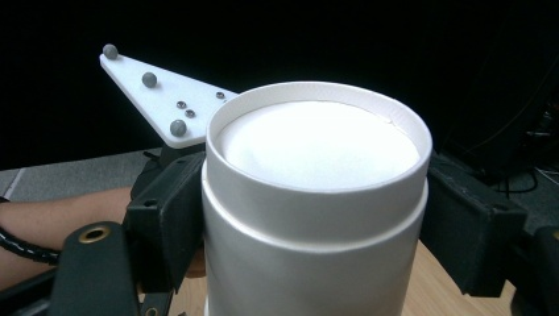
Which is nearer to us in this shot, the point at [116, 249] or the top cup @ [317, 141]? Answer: point at [116, 249]
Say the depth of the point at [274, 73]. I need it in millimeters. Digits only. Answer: 1222
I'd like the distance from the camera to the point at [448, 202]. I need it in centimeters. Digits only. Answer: 7.9
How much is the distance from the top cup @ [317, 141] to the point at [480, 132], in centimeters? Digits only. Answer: 158.4
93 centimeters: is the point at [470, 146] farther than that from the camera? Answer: yep
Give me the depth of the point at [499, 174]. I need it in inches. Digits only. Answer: 56.5
